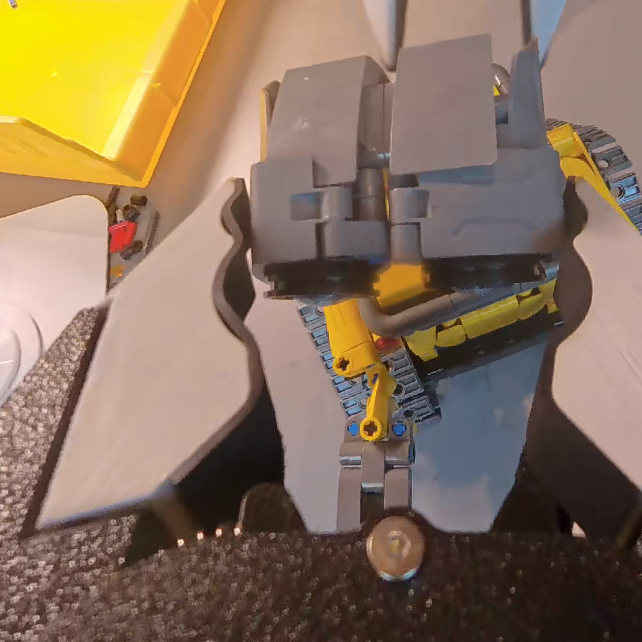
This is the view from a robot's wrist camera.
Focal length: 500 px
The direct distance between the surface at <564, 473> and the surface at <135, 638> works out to 5 cm.
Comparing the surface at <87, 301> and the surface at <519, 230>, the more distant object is the surface at <87, 301>.
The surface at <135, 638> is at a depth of 6 cm.
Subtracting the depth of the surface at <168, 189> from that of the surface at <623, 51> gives -10 cm.
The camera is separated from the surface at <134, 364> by 9 cm.
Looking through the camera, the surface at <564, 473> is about 7 cm away.
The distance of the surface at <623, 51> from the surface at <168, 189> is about 33 cm.
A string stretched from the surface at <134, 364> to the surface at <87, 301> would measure 31 cm.
